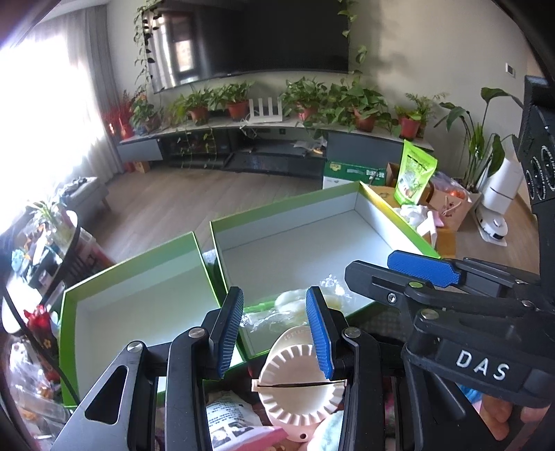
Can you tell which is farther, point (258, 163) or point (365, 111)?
point (258, 163)

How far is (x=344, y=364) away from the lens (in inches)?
2.51

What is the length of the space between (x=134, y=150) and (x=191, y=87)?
856 mm

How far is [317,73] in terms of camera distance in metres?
1.06

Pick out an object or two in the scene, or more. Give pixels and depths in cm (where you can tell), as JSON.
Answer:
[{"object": "smaller green box", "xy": [139, 298], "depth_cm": 28.6}, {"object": "white crimped dumpling mould", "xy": [298, 385], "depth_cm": 15.7}, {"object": "printed pink packet", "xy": [229, 420]}, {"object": "large box", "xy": [312, 253], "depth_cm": 33.8}]

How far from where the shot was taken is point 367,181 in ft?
3.38

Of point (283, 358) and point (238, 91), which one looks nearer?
point (283, 358)

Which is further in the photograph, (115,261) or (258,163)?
(258,163)

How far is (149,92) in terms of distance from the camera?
138.5 cm

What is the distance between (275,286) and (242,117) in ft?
4.46

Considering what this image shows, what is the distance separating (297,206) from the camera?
34.7 centimetres

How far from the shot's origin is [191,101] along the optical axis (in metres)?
1.21

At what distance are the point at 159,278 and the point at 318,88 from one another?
1242 mm

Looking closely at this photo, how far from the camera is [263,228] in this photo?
13.75 inches

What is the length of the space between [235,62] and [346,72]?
0.75 meters

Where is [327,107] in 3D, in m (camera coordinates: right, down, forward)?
(0.303, -0.763, 1.069)

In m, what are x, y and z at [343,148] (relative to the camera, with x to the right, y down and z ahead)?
(0.403, -0.530, 1.160)

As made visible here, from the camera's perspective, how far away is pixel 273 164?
134.6 cm
